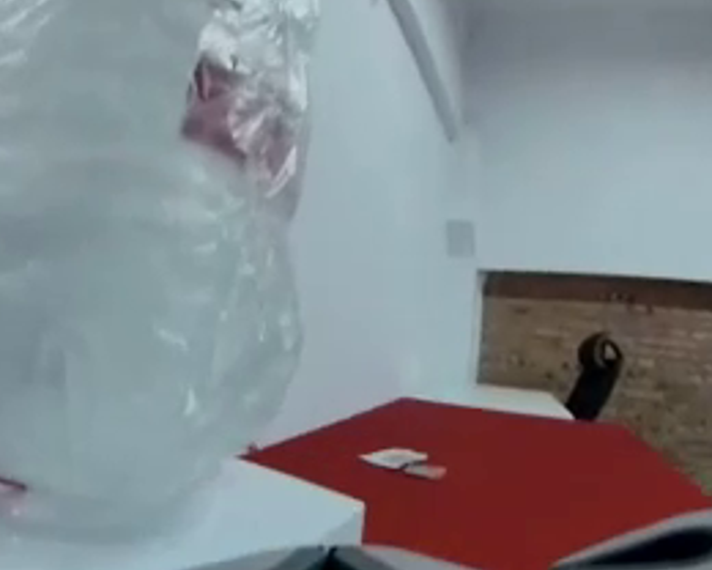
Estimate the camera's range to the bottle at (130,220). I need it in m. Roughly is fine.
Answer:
~0.17 metres
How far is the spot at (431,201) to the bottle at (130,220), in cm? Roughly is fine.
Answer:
~175 centimetres
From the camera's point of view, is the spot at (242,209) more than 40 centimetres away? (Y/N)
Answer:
N
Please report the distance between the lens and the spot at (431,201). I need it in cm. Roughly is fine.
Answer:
~183 centimetres
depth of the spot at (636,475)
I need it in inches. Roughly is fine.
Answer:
~26 inches
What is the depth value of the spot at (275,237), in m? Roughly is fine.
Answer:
~0.24 metres
